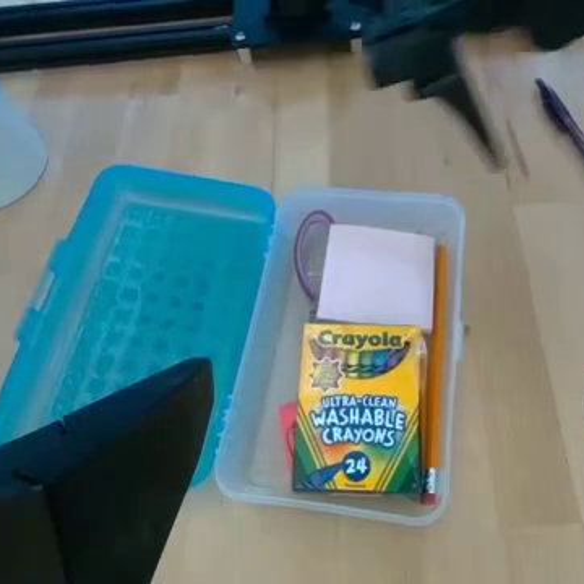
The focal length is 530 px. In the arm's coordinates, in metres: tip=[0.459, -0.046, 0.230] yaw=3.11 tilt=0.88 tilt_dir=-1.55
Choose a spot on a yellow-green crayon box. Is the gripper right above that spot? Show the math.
Yellow-green crayon box: pixel (360, 375)
Where the gripper would land: (397, 520)
Gap right in the picture ≈ -0.018 m
Gap up in the picture ≈ 0.076 m
Picture right, in the arm's axes = (cos(yaw), sin(yaw)) = (cos(3.11), sin(3.11)) = (-1.000, 0.032)
Picture up, in the arm's axes = (-sin(yaw), cos(yaw)) = (-0.032, -1.000)
Move = gap right × picture right + gap up × picture up = -0.018 × (-1.000, 0.032) + 0.076 × (-0.032, -1.000) = (0.016, -0.077) m
Goal = tip + move = (0.459, -0.046) + (0.016, -0.077) = (0.475, -0.123) m
Distance to move = √(0.016² + (-0.077)²) = 0.079 m
Lined up (within 0.02 m)? 0.079 ≥ 0.02, so no
